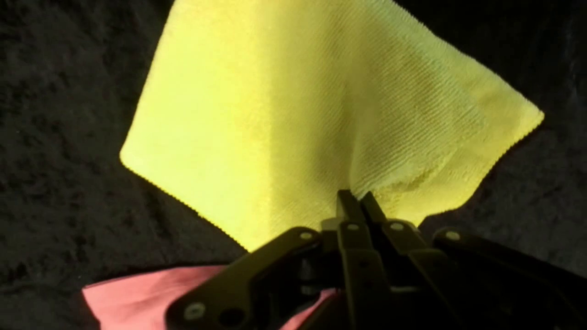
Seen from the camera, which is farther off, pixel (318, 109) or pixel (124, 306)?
pixel (124, 306)
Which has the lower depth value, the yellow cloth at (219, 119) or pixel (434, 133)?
pixel (434, 133)
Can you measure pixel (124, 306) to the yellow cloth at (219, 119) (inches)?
7
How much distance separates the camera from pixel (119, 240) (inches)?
10
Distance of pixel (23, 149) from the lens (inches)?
10
